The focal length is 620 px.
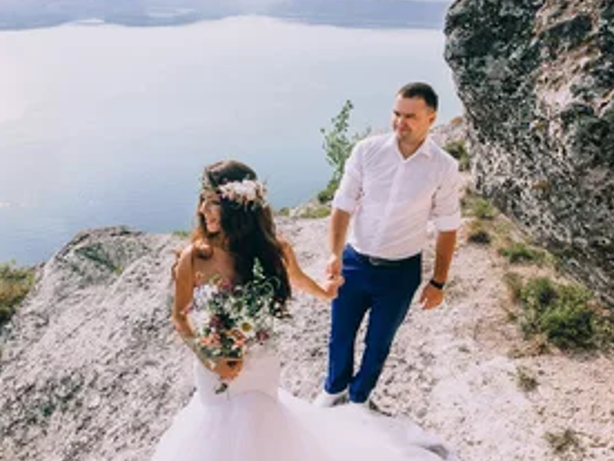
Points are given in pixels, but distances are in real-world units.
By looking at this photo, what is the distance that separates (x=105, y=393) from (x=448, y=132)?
57.0 feet

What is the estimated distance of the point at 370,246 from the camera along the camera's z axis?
585 centimetres

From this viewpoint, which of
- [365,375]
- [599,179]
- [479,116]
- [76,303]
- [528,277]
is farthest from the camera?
[76,303]

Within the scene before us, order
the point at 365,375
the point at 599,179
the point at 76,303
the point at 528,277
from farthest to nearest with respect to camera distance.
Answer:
the point at 76,303 → the point at 528,277 → the point at 365,375 → the point at 599,179

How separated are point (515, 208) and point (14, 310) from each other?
13.9 meters

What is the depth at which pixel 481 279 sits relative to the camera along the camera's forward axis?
9.92 m

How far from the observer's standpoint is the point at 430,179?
5.67 metres

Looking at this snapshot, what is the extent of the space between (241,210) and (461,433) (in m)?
3.70

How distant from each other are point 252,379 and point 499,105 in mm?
2946

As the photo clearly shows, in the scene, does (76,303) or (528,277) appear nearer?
(528,277)

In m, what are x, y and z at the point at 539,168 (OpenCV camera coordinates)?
(1.65, -0.46, 4.87)

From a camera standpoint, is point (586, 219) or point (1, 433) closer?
point (586, 219)

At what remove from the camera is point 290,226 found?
14773 mm

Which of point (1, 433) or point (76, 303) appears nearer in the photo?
point (1, 433)

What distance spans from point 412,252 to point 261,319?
169 centimetres

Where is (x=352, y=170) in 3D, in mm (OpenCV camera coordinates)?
(391, -566, 6006)

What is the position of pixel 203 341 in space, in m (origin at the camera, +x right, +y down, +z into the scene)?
(-0.85, 0.89, 4.93)

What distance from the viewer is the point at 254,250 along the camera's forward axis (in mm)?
5131

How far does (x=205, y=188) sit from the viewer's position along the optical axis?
4866 millimetres

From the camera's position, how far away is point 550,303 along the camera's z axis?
29.0 ft

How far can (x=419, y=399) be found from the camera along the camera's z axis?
7.52m

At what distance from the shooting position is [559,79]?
4.51 metres

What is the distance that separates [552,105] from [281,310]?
2.50m
